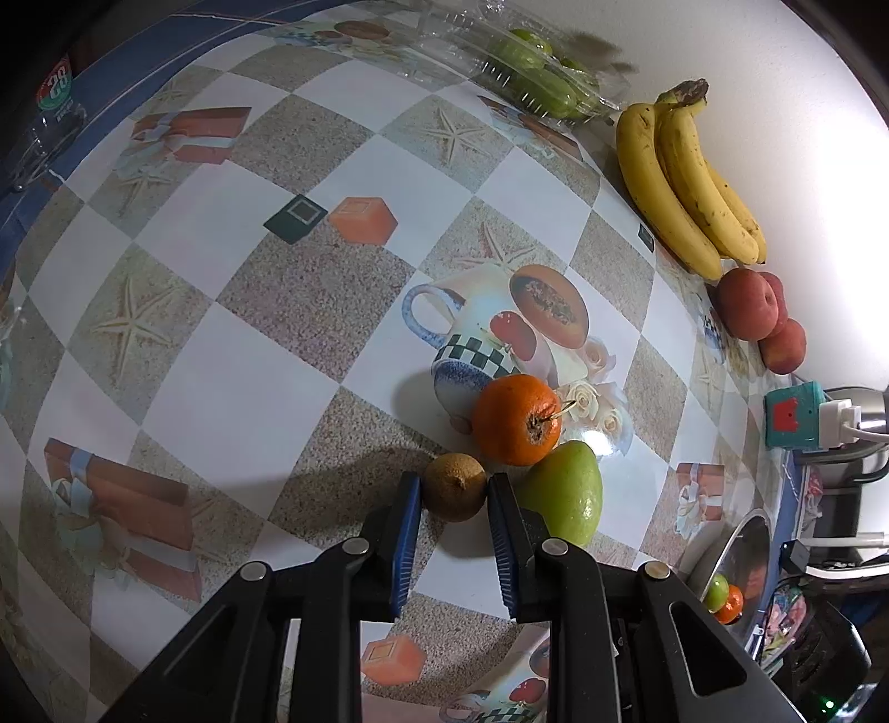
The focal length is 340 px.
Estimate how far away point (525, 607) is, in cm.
6.3
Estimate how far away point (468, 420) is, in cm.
14.8
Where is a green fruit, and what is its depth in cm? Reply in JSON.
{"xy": [563, 488], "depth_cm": 12.6}
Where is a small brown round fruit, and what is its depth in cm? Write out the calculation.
Position in the image: (455, 480)
Edges: (453, 452), (453, 521)
Size in pixels = 521 - 452 = 69 px
Physical size ~ 2.6 cm
Depth = focal length * physical size / size in pixels = 340 * 2.6 / 69 = 12.8 cm
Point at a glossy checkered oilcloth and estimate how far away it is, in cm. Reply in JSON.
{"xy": [220, 357], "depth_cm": 11.4}
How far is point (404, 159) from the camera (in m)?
0.152
